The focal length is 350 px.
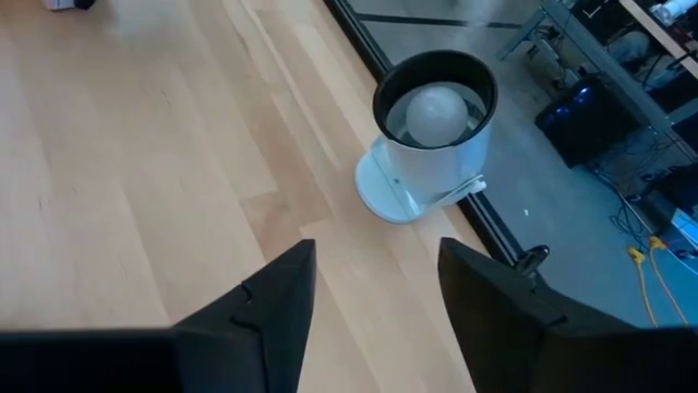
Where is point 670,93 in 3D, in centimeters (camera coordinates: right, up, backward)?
(221.4, 68.9, -241.3)

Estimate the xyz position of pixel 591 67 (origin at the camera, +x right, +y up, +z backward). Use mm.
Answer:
(1792, 930, -2578)

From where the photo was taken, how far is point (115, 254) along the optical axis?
0.288m

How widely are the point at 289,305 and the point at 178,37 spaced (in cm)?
46.1

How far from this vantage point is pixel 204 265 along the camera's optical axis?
1.033ft

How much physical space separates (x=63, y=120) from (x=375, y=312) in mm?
349

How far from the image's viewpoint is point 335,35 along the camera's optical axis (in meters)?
0.582

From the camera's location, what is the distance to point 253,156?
1.297 feet

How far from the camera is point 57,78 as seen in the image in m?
0.341

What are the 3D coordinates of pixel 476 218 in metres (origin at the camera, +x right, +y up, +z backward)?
(0.177, -0.034, -0.488)

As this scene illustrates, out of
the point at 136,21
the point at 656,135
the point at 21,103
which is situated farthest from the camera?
the point at 656,135

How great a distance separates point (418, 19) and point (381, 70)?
95.87 inches

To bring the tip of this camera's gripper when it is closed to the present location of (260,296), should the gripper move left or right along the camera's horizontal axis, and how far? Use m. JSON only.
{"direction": "left", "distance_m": 0.028}

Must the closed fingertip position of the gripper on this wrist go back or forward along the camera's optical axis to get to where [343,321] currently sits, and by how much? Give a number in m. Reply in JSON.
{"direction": "forward", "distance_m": 0.235}

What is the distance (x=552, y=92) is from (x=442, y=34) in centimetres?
110.7

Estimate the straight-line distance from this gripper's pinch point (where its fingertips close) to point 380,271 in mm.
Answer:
291

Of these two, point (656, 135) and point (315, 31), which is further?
point (656, 135)

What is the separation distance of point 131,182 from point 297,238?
6.40 inches

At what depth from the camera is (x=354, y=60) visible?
570 millimetres

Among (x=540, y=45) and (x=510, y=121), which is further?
(x=540, y=45)

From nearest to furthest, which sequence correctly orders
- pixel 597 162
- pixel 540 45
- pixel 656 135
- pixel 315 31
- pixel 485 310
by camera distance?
pixel 485 310, pixel 315 31, pixel 656 135, pixel 597 162, pixel 540 45

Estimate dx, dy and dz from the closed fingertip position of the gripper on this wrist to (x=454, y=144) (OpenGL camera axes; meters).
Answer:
(0.078, 0.059, -0.185)

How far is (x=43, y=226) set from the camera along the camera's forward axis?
27.6 cm

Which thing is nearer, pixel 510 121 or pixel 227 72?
pixel 227 72

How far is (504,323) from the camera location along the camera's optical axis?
70 millimetres

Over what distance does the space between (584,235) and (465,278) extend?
2.560m

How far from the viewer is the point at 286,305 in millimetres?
73
